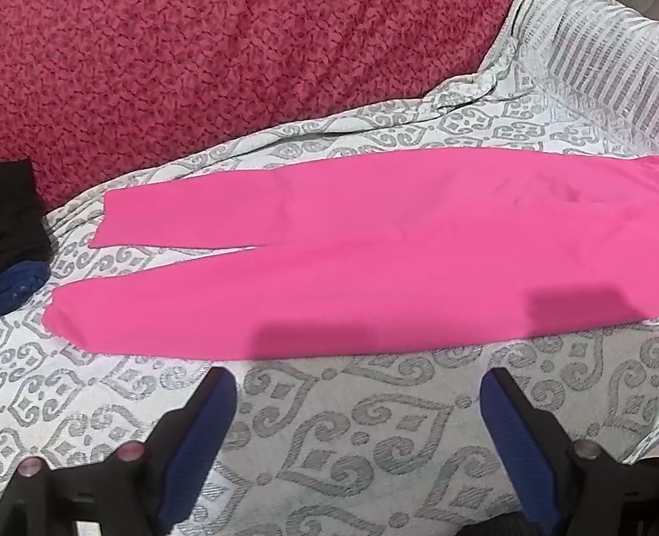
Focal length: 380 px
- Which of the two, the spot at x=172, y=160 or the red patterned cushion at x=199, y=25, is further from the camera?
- The spot at x=172, y=160.
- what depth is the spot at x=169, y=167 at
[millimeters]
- Roughly 443 millimeters.
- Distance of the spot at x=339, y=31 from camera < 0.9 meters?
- Yes.
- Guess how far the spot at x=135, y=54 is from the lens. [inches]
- Roughly 15.8 inches.
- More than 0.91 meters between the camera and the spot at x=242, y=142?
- No.
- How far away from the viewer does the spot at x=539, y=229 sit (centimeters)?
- Roughly 30.8 centimeters.
